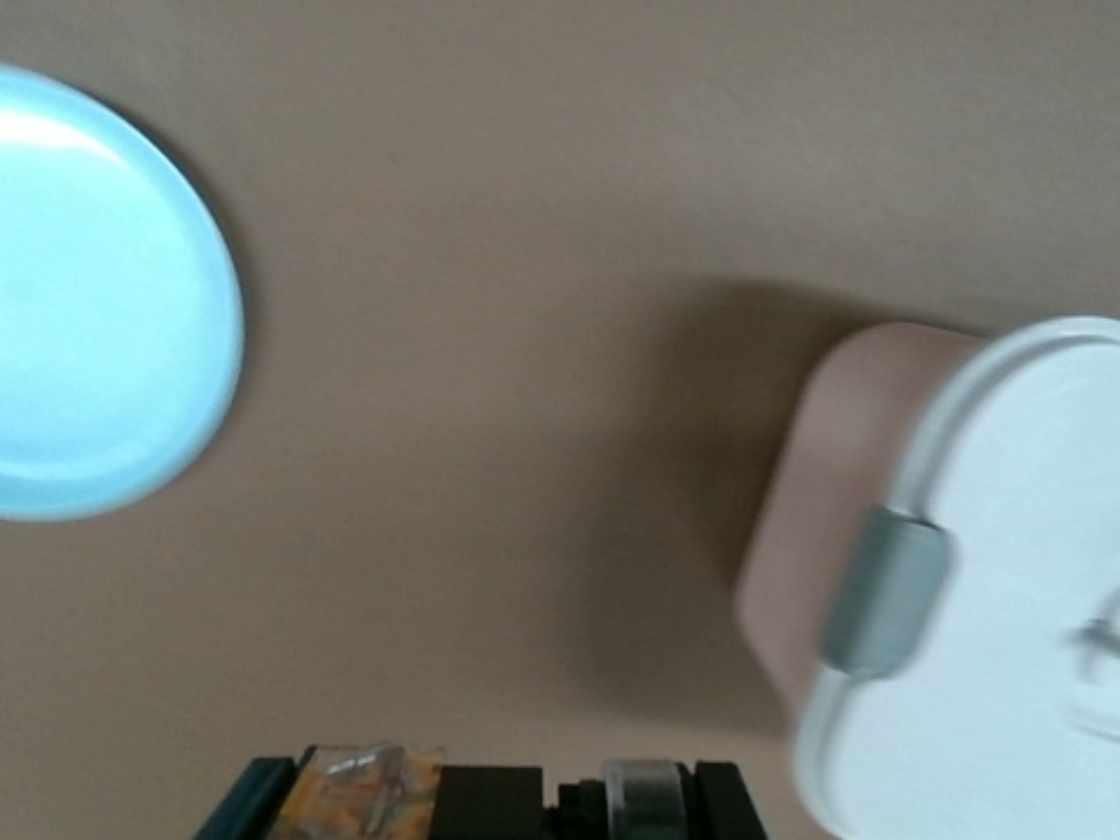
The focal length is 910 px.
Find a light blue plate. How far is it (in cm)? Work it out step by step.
Pixel: (19, 300)
Edge pixels: (18, 71), (18, 518)
Span in pixels = 518 - 71 = 447 px
Real span: about 18.7 cm
Depth = focal length * real span / span in pixels = 910 * 18.7 / 447 = 38.1 cm
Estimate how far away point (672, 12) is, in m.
0.401
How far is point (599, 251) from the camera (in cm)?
43.1
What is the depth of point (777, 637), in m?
0.443
